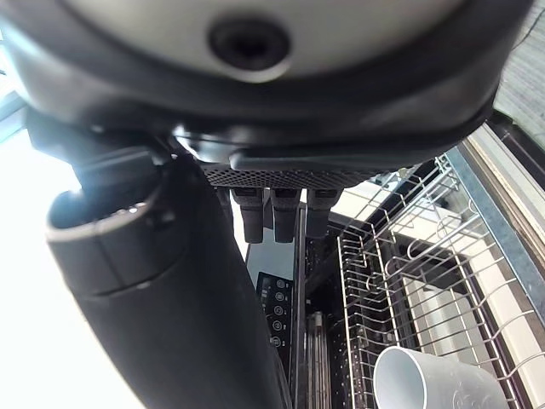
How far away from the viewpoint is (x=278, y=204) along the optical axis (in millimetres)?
160

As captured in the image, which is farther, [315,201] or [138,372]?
[315,201]

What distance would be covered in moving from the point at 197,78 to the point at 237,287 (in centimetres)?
4.9

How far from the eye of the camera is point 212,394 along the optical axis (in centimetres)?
6.5

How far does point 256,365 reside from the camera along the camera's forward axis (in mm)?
73

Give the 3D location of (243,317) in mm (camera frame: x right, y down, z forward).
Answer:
(-8, 28, 69)

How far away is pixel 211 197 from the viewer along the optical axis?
66 mm

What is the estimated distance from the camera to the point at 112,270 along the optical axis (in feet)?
0.16

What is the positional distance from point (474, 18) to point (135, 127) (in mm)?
60

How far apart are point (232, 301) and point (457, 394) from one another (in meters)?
0.26

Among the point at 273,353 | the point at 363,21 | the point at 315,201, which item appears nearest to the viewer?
the point at 363,21

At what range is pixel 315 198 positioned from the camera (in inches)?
5.59

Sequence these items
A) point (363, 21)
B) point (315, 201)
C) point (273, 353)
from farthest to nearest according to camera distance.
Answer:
1. point (315, 201)
2. point (273, 353)
3. point (363, 21)

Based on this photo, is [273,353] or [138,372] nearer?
[138,372]

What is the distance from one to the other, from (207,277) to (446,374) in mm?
265

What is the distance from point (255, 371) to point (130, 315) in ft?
0.13

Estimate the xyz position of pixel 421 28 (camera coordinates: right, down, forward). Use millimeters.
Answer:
(23, -29, 40)

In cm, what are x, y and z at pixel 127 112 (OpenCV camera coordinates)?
(-2.6, -1.9, 4.7)

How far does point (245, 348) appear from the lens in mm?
69

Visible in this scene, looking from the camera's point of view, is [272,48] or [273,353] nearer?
[272,48]

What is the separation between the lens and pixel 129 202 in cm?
5.2

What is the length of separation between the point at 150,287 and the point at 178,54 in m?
0.04

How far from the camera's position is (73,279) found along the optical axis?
0.161 feet
